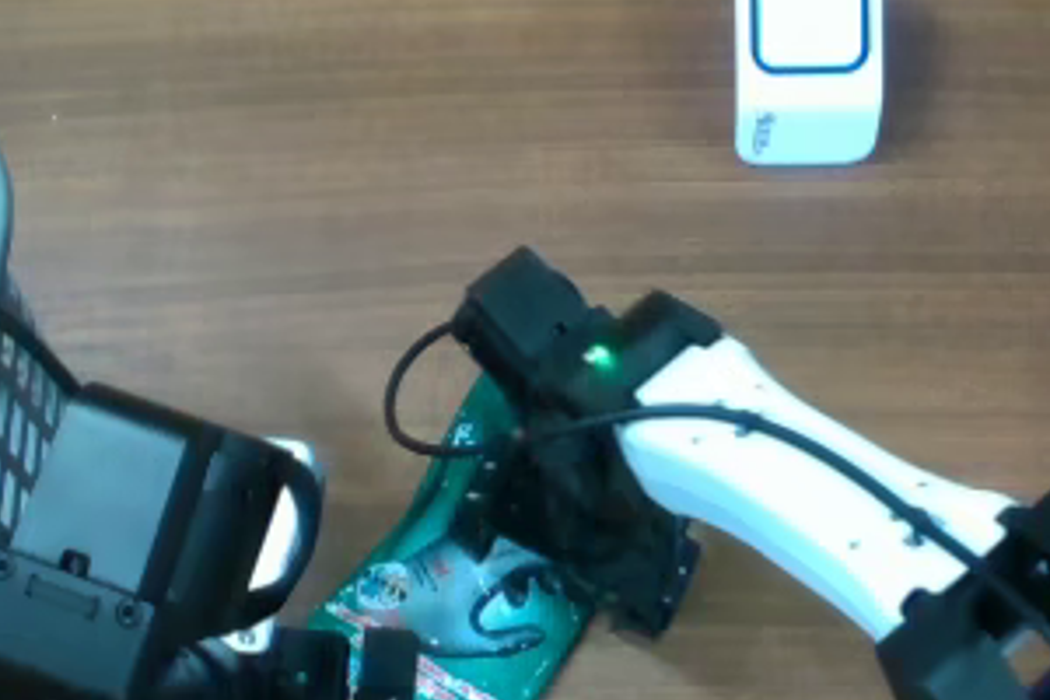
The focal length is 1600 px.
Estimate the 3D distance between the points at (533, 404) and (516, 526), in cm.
8.9
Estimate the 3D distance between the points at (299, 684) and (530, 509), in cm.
30.8
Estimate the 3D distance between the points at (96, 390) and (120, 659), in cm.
7.1
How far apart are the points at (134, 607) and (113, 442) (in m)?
0.04
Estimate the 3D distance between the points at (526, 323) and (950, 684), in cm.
31.2
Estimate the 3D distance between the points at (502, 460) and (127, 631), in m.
0.46
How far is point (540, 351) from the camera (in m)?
0.73
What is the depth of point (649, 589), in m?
0.83
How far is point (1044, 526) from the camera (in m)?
0.53
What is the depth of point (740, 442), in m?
0.61
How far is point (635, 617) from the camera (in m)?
0.85
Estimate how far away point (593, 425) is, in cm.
66.7
